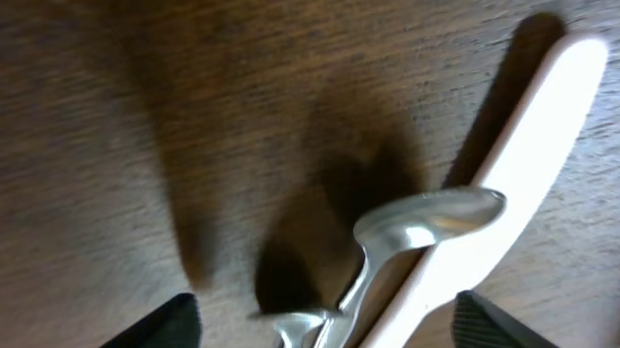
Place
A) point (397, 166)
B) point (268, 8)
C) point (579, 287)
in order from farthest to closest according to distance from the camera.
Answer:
point (579, 287) > point (397, 166) > point (268, 8)

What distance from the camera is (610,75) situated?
77 mm

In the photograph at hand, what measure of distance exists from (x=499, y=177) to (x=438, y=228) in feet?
0.066

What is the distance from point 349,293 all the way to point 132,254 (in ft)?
0.195

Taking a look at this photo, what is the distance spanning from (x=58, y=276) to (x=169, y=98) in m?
0.059

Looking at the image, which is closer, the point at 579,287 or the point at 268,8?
the point at 268,8

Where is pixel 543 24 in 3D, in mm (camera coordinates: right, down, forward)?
(46, -29, 69)

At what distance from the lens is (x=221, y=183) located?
8.4cm

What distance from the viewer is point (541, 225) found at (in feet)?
0.333

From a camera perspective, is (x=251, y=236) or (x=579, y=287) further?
(x=579, y=287)

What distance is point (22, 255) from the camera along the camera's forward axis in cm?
9.0

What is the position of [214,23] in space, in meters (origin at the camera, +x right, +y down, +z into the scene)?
(-0.016, -0.026, 0.065)

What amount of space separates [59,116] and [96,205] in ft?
0.070

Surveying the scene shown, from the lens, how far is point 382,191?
89 mm

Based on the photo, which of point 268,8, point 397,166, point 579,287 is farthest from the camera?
point 579,287

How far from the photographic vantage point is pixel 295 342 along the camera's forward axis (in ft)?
0.383

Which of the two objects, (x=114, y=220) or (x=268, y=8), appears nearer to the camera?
(x=268, y=8)

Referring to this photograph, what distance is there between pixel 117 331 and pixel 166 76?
82mm

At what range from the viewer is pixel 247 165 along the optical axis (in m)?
0.082

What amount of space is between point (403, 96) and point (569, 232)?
0.073 m

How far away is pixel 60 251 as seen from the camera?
9.0 cm

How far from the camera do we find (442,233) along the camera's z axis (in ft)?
0.279

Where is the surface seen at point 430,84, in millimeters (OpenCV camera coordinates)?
(25, -18, 75)
